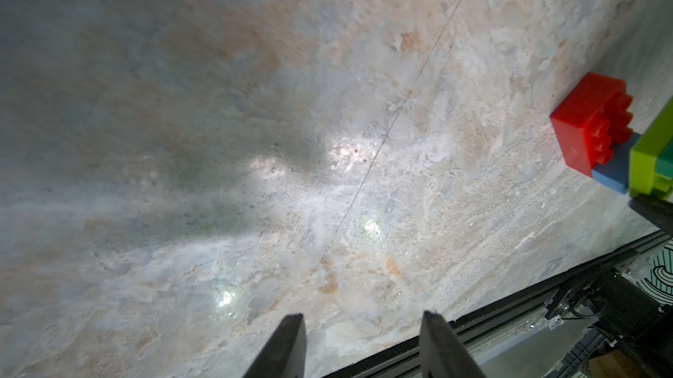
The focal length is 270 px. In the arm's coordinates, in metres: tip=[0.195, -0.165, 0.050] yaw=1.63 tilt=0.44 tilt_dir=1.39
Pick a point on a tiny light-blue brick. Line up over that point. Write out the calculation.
Tiny light-blue brick: pixel (611, 174)
Going straight down, the gripper lands at: (322, 237)
Offset right in the image ≈ 0.180 m
Offset up in the image ≈ 0.001 m
Image right, in the arm's axes = (cos(yaw), sin(yaw)) = (cos(1.63), sin(1.63)) = (-0.059, 0.998)
Image up, in the arm's axes = (-sin(yaw), cos(yaw)) = (-0.998, -0.059)
Move = offset right · image right + offset up · image up = 0.180 · (-0.059, 0.998) + 0.001 · (-0.998, -0.059) = (-0.012, 0.180) m
New position = tip + move = (0.195, -0.165) + (-0.012, 0.180) = (0.183, 0.015) m
Distance to move = √((-0.012)² + 0.180²) = 0.180 m
Already lined up (within 0.02 m)? 0.180 ≥ 0.02, so no
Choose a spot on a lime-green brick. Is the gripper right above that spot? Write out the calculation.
Lime-green brick: pixel (646, 182)
Going straight down, the gripper lands at: (322, 237)
Offset right in the image ≈ 0.183 m
Offset up in the image ≈ 0.004 m
Image right, in the arm's axes = (cos(yaw), sin(yaw)) = (cos(1.63), sin(1.63)) = (-0.059, 0.998)
Image up, in the arm's axes = (-sin(yaw), cos(yaw)) = (-0.998, -0.059)
Move = offset right · image right + offset up · image up = 0.183 · (-0.059, 0.998) + 0.004 · (-0.998, -0.059) = (-0.015, 0.182) m
New position = tip + move = (0.195, -0.165) + (-0.015, 0.182) = (0.180, 0.017) m
Distance to move = √((-0.015)² + 0.182²) = 0.183 m
Lined up (within 0.02 m)? 0.183 ≥ 0.02, so no
